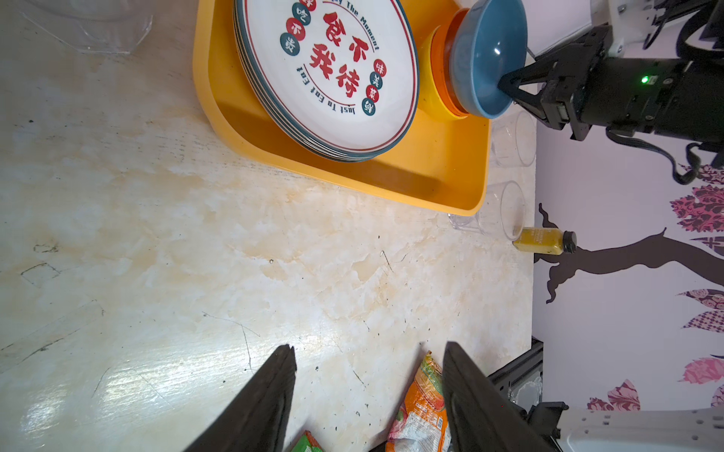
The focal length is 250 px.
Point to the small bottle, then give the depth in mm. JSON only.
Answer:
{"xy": [545, 240], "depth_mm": 532}

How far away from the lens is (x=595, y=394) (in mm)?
607

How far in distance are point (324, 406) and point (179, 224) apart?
0.768ft

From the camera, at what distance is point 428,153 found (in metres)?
0.39

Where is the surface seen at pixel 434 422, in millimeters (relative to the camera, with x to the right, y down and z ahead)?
(94, 261, 340)

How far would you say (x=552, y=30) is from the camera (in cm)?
63.7

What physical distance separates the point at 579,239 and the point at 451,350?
2.493 ft

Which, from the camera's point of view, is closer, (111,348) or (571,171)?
(111,348)

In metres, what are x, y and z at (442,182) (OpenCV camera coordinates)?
(0.123, -0.049, 0.400)

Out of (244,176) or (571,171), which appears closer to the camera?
(244,176)

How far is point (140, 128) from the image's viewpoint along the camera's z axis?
188 mm

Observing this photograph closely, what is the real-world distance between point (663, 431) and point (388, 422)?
316mm

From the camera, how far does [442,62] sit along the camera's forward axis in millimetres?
287

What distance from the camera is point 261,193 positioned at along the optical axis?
0.24 metres

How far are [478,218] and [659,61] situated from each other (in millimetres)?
303

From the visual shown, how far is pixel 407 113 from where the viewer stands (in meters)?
0.30

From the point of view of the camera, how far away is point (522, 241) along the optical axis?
56.7 centimetres

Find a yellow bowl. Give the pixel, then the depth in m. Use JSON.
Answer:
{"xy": [431, 106], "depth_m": 0.324}
